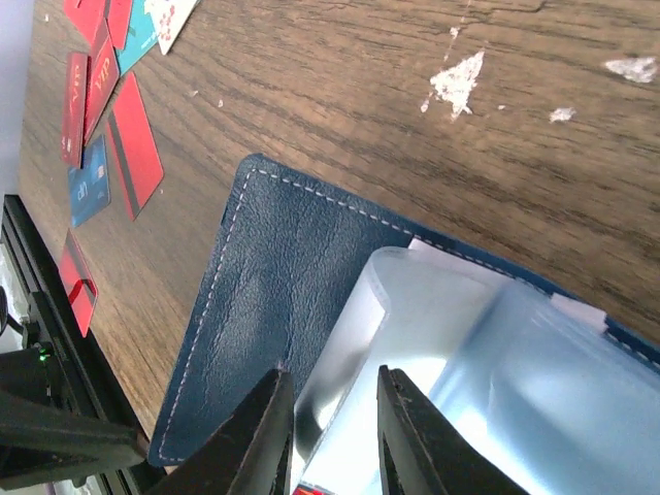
To extend this photo's scene beyond the red VIP card @ (129, 134), continuing away from the gripper, should I add canvas on the right or left edge?
Answer:
left
If one arm comes in from the left edge of the photo and another from the right, which arm is farther from the red plastic card @ (76, 61), right or left?
Answer:
right
